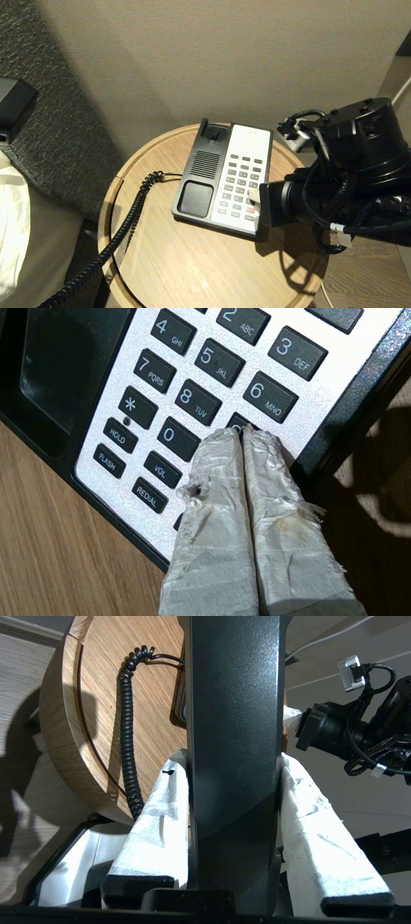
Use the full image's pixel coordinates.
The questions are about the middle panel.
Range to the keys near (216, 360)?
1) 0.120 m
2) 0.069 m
1
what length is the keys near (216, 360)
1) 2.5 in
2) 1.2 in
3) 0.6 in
3
